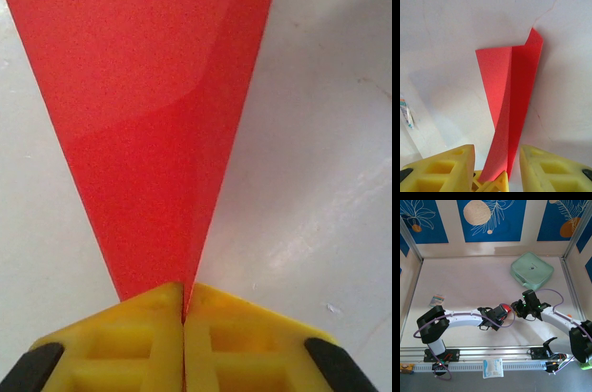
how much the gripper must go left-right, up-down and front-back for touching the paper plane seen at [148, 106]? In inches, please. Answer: 0.4 in left, 1.6 in up, 1.3 in forward.
